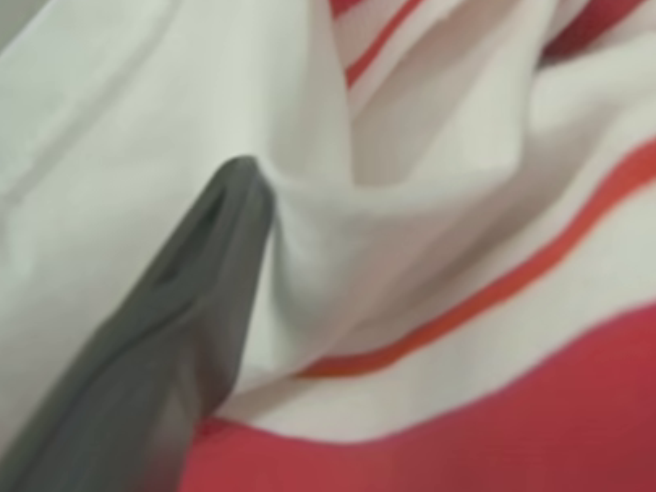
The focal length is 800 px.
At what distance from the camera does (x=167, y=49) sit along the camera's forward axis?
0.118m

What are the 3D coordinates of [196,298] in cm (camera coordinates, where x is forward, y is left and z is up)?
(8.1, 1.2, -0.5)

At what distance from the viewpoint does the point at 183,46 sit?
117 mm

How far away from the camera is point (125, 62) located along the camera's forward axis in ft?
0.395

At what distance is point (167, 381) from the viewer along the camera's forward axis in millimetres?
76

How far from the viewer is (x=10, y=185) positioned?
0.417 ft

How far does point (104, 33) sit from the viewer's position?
12.1 centimetres

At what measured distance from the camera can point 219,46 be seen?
114mm

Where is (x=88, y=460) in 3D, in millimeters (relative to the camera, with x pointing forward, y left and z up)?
(69, 19, -17)

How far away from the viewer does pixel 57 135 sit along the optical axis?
0.125m

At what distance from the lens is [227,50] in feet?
0.374
